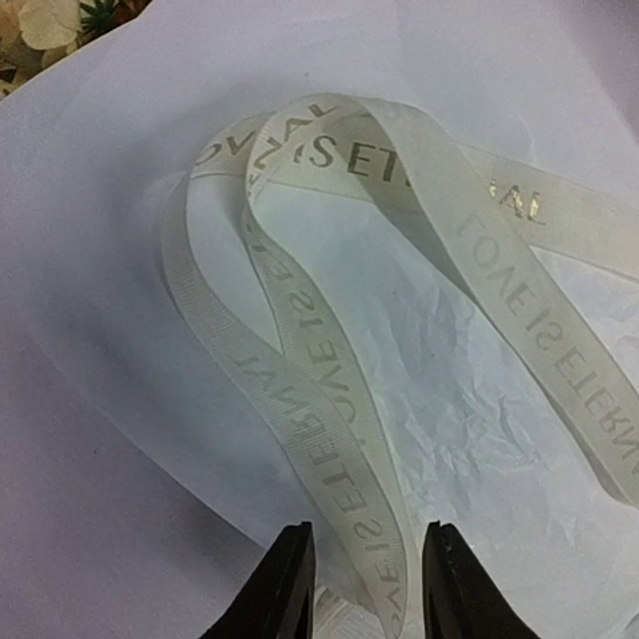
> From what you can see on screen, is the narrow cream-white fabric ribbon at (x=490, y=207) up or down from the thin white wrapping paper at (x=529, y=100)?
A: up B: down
B
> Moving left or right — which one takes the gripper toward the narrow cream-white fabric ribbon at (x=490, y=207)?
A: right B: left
A
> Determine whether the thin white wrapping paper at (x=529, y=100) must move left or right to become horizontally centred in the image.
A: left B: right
A
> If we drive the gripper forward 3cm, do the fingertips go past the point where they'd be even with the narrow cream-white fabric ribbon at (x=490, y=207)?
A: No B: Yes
A
